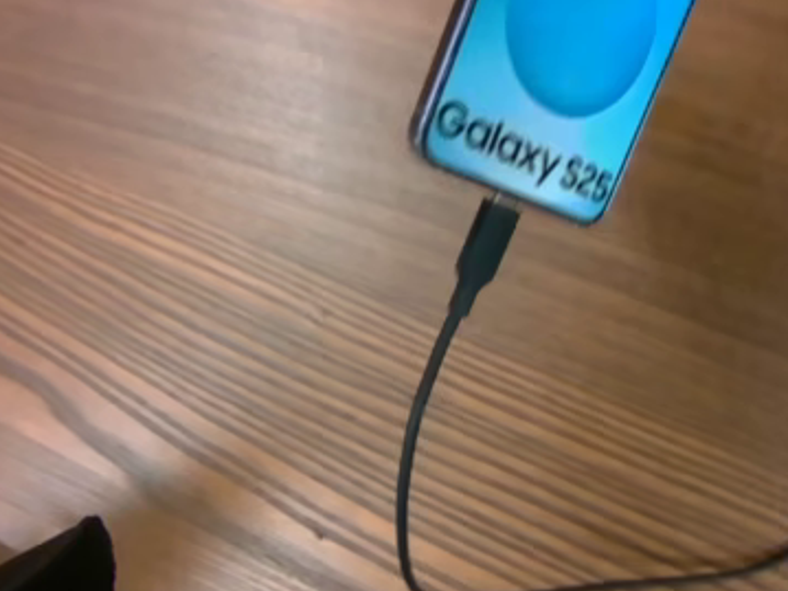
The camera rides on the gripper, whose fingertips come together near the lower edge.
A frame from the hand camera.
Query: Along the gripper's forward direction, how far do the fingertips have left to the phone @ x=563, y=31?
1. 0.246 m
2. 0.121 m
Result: 2.
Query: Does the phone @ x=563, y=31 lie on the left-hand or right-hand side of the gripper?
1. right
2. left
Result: 1.
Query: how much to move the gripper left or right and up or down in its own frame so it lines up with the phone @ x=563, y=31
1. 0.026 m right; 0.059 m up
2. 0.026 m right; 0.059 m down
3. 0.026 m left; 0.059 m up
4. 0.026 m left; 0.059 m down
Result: 1.
